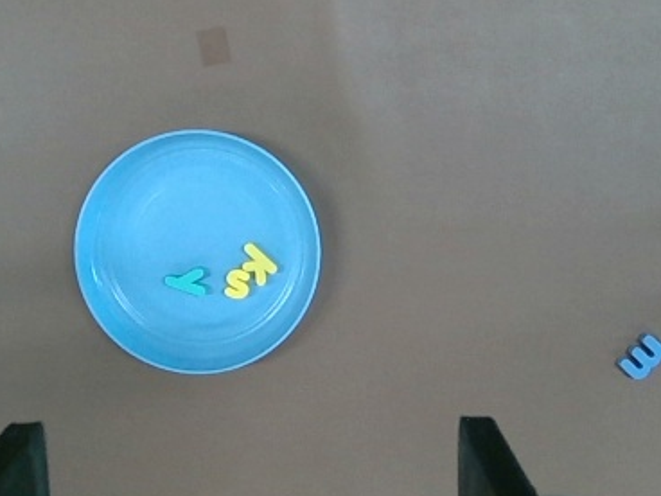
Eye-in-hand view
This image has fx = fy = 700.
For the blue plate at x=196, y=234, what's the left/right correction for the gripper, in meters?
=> Left: 0.076 meters.
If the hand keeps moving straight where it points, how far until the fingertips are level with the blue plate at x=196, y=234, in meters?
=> About 0.411 meters.
